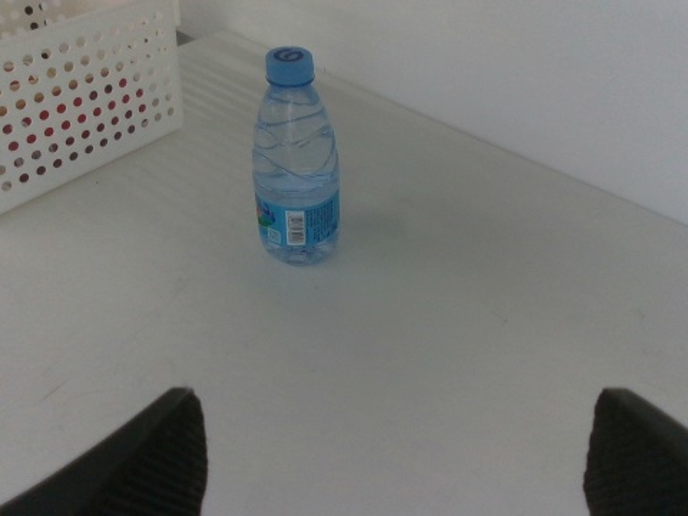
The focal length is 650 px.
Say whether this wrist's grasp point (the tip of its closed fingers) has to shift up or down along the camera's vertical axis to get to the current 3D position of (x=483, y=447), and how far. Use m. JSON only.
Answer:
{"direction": "down", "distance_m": 0.088}

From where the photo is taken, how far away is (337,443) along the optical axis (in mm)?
409

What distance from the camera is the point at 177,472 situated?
10.3cm

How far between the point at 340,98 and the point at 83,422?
458 millimetres

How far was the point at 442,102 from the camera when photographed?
2.298 ft

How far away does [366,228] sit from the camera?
568 millimetres

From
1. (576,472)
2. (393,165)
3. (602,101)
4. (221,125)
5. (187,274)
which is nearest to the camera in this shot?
(576,472)

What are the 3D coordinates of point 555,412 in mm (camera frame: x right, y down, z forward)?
(140, 102, 427)

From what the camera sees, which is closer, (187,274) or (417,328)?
(417,328)

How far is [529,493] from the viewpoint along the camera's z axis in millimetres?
384

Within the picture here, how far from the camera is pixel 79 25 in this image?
1.693ft

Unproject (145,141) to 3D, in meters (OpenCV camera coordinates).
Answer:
(-0.192, -0.113, 0.638)

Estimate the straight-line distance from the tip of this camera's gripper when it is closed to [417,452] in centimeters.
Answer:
30.2

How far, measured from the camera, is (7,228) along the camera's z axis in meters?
0.559

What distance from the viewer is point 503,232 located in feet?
1.853

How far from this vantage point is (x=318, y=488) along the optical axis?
1.268ft

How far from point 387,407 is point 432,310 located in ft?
0.319

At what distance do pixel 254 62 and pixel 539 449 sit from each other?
580 mm

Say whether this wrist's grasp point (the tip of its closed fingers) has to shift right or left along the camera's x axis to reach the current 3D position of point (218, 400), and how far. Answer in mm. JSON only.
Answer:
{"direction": "left", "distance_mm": 94}

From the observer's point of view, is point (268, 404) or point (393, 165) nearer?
point (268, 404)

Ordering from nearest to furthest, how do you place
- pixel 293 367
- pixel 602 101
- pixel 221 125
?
1. pixel 293 367
2. pixel 602 101
3. pixel 221 125

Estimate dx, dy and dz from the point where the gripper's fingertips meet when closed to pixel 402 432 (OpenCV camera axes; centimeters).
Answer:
(2.6, 8.0, 29.7)

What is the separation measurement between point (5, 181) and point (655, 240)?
0.551m

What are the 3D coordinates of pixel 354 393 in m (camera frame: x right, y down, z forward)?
(0.007, 0.091, 0.438)

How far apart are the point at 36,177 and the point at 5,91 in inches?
3.44

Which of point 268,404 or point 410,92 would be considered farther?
point 410,92

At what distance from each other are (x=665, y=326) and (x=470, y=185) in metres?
0.216
